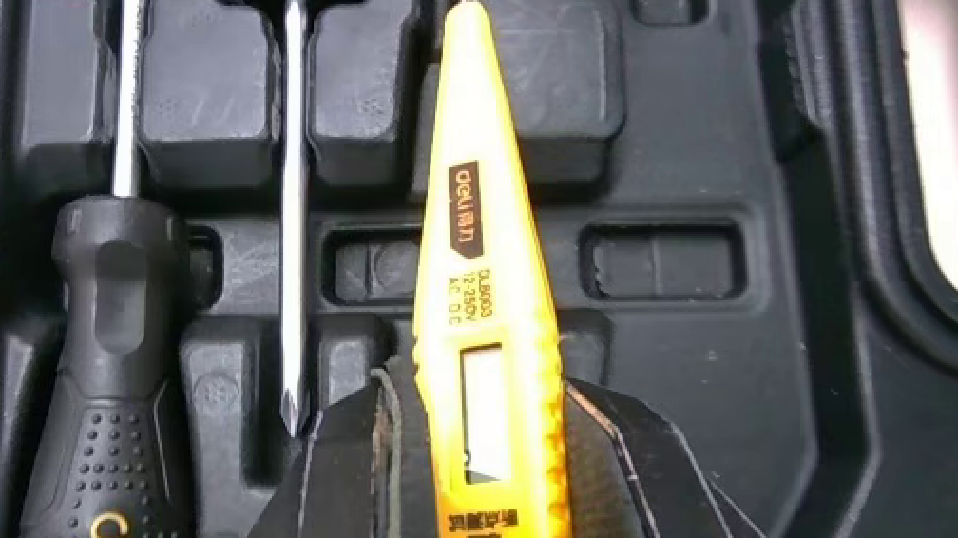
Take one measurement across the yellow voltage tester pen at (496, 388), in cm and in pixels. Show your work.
Actual size ≈ 1.8 cm
Edges: (421, 394), (563, 384)
Size in pixels = √((563 − 421)² + (394 − 384)²) = 142 px
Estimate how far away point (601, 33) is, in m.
0.118
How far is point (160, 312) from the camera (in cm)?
11.6
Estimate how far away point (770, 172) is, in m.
0.129
